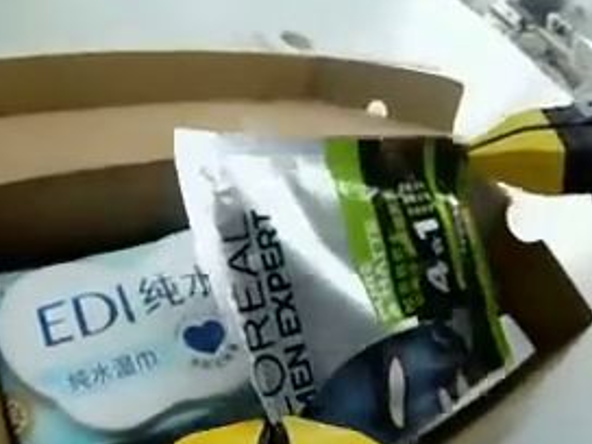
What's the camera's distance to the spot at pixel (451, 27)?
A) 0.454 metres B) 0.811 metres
B) 0.811 metres
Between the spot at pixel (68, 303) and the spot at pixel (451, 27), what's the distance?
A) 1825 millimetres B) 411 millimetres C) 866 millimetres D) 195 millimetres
C) 866 millimetres
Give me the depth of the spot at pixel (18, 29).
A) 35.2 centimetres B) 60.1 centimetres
A) 35.2 centimetres
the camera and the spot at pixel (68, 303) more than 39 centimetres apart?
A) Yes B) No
B) No
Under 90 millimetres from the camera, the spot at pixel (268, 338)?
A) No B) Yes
A) No
